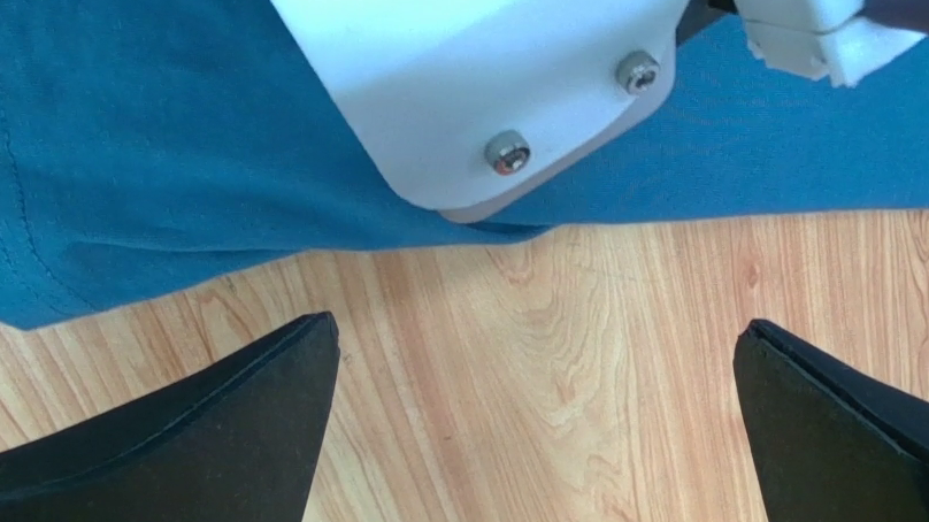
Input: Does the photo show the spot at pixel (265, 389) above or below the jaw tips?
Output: The spot at pixel (265, 389) appears below the jaw tips in the photo.
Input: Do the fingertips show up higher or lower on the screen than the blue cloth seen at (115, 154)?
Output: The fingertips are lower in the photo.
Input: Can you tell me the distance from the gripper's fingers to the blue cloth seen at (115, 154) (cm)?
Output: The blue cloth is 11.4 centimeters away.
